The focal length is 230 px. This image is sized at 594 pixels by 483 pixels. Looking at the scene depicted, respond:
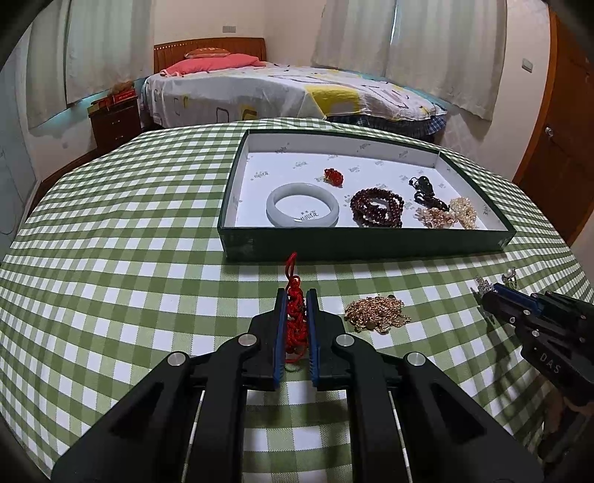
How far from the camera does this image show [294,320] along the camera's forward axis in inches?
4.53

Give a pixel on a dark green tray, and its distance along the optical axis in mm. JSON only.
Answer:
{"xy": [356, 243], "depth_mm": 167}

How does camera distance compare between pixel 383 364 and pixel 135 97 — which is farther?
pixel 135 97

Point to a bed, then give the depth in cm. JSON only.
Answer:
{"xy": [297, 93], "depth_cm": 49.3}

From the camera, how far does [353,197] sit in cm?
23.4

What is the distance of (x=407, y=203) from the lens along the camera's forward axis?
0.251 meters

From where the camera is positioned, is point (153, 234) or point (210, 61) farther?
point (210, 61)

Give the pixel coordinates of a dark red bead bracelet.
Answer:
(377, 207)

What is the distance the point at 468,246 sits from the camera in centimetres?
19.0

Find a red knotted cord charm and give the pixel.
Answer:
(295, 320)

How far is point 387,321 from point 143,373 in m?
0.164

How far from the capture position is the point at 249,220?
20.3cm

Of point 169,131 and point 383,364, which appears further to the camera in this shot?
point 169,131

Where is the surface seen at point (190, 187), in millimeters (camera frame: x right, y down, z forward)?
(-124, -60, 240)

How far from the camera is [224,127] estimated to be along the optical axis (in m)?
0.382

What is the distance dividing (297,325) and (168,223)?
0.161 metres

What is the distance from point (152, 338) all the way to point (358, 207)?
205 mm

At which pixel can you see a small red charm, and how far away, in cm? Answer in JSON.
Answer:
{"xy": [333, 175], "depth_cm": 25.8}

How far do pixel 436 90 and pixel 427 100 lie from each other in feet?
0.356

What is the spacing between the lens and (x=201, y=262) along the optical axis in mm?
168

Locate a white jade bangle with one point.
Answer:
(303, 205)

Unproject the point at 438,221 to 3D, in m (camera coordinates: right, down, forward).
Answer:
(0.157, -0.020, 0.221)

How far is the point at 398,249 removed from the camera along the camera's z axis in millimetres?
178
